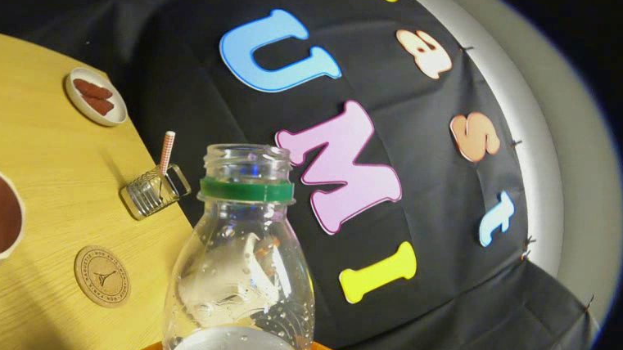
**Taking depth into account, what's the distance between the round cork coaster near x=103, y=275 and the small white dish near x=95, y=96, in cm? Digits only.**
53.0

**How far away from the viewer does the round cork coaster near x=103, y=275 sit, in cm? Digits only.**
22.4

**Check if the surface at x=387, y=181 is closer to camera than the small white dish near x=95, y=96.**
no

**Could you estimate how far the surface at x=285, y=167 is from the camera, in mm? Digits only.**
96

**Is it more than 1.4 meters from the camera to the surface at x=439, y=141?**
no

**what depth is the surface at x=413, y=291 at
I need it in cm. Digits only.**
84.9

